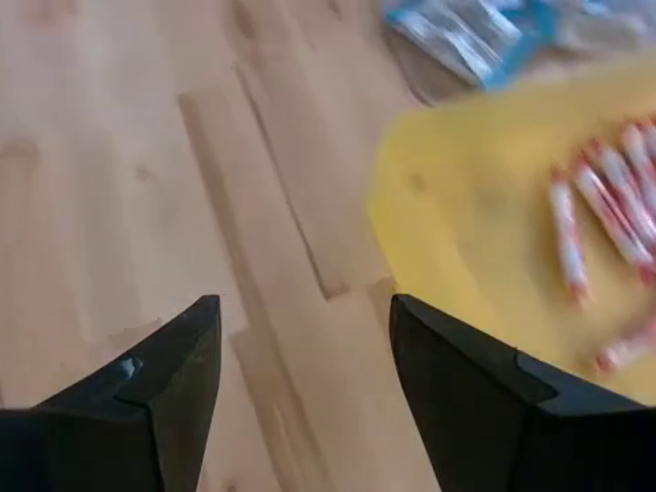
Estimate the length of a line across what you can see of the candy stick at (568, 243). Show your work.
Real size ≈ 8.6 cm
Edges: (554, 170), (580, 301)
Size in pixels = √((580 − 554)² + (301 − 170)²) = 134 px
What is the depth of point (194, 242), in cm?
25.6
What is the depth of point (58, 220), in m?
0.254
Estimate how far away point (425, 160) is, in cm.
28.4
